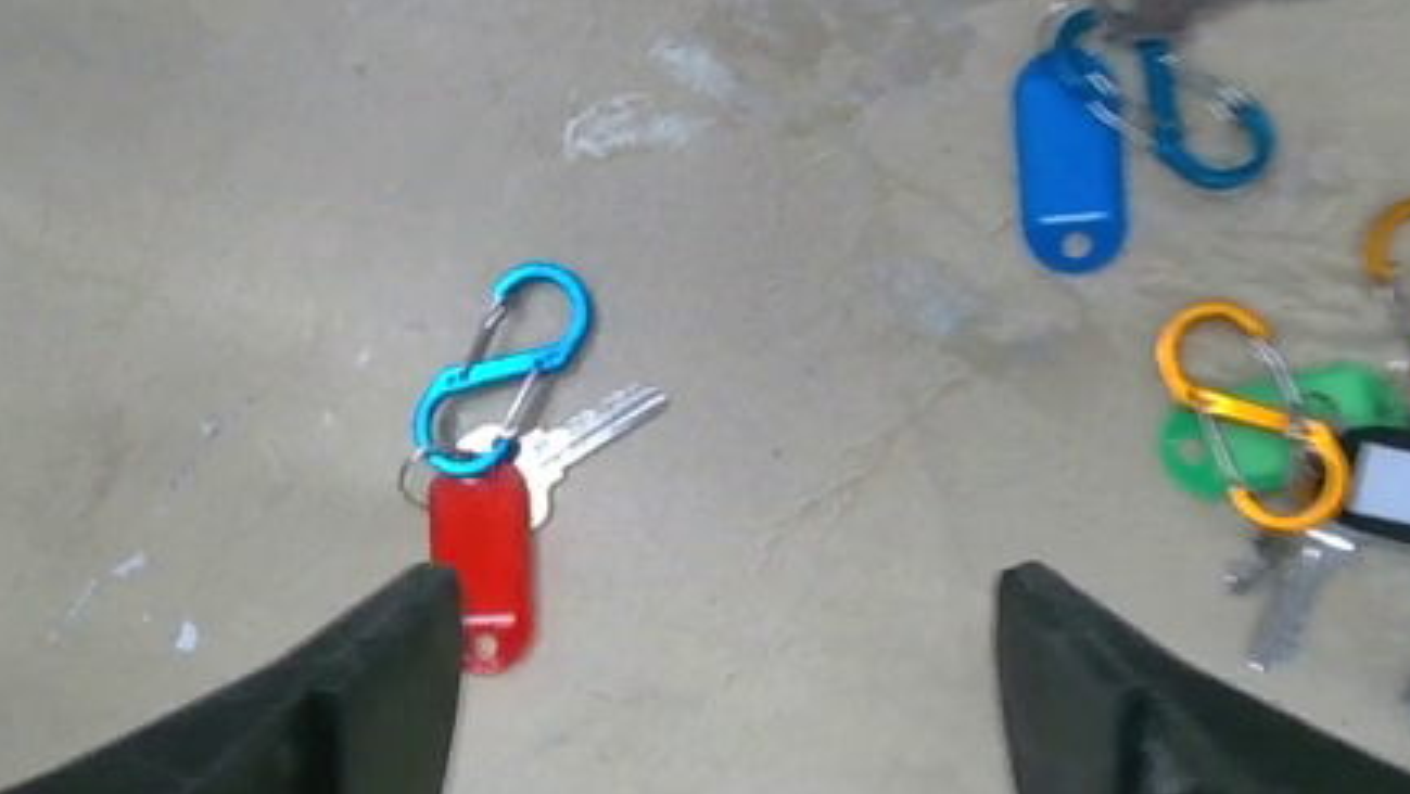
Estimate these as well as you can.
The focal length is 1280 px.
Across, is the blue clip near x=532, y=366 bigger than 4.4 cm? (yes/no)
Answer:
No.
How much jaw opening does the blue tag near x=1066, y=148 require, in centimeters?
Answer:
2.2 cm.
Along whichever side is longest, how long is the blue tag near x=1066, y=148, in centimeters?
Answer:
4.1 cm.
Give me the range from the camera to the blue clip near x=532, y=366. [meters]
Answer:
0.280 m.
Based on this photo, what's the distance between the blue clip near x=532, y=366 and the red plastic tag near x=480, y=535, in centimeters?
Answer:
3.9 cm.
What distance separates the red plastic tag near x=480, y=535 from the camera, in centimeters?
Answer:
28.0 cm.
